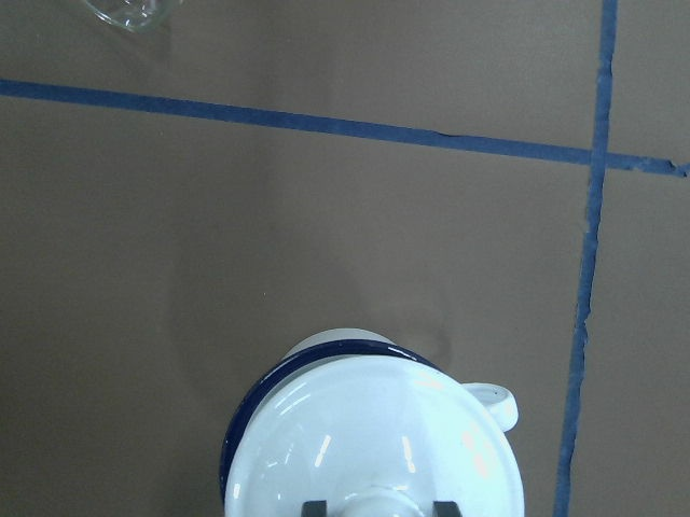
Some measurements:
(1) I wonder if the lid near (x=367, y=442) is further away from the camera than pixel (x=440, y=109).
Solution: no
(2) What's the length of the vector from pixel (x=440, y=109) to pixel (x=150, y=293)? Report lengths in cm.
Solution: 21.1
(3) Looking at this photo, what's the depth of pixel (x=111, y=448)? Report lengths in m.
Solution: 0.304
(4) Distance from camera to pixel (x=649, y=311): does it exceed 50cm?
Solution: no
